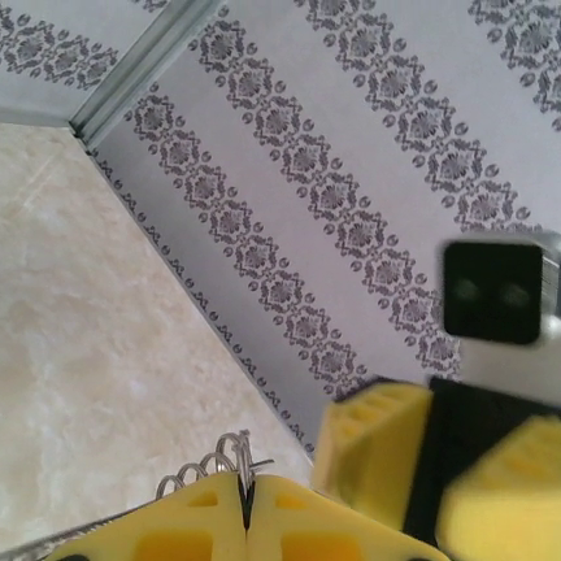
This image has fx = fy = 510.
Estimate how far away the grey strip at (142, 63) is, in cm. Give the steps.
Real size ≈ 4.5 cm
Endpoints: (129, 52), (156, 75)
Size in the image = sqrt((156 - 129)^2 + (75 - 52)^2) = 35 px
Distance = focal length * real size / size in the image = 510 * 4.5 / 35 = 65.6 cm
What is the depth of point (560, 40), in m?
0.528
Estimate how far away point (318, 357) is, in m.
0.713
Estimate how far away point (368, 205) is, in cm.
64.0
